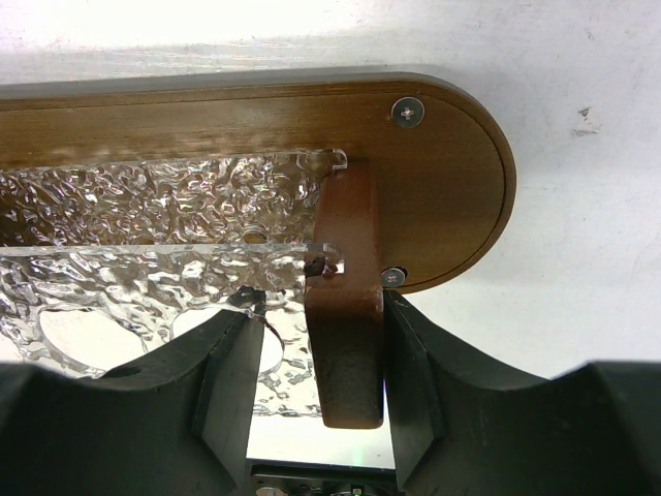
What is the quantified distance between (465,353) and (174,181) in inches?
4.90

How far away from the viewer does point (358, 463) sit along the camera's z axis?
1.167ft

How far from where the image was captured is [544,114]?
0.550 ft

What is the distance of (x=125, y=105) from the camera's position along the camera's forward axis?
0.149 meters

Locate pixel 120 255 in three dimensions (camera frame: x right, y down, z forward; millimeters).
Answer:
(-53, 2, 103)

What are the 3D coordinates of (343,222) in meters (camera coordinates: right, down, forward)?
(0.004, -0.007, 0.117)

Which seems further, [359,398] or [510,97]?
[510,97]

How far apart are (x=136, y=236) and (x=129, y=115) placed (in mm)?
51

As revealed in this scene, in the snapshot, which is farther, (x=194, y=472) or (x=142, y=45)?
(x=142, y=45)

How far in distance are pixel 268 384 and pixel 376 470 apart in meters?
0.286

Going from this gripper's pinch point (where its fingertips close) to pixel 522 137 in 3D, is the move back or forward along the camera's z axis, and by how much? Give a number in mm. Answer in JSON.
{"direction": "forward", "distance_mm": 25}

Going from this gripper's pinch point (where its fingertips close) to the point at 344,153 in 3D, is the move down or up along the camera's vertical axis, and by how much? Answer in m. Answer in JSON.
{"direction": "up", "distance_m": 0.054}

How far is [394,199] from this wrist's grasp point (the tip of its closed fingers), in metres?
0.051

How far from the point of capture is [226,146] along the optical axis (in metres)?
0.156

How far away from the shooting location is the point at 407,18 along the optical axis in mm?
150

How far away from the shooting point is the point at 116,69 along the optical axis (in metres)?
0.168

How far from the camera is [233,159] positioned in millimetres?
154

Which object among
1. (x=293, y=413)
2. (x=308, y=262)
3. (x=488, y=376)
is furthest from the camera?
(x=293, y=413)

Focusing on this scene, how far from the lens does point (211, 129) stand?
153 millimetres

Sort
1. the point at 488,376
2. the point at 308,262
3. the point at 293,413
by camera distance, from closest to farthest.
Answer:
the point at 488,376
the point at 308,262
the point at 293,413

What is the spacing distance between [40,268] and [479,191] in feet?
0.492

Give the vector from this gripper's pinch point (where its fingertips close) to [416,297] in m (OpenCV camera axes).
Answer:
(0.053, 0.010, 0.084)

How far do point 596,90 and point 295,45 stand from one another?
0.397 feet

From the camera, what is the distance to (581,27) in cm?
14.8

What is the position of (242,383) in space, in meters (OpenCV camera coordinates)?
(-0.023, 0.037, 0.109)

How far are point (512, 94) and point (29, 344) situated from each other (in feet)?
0.647
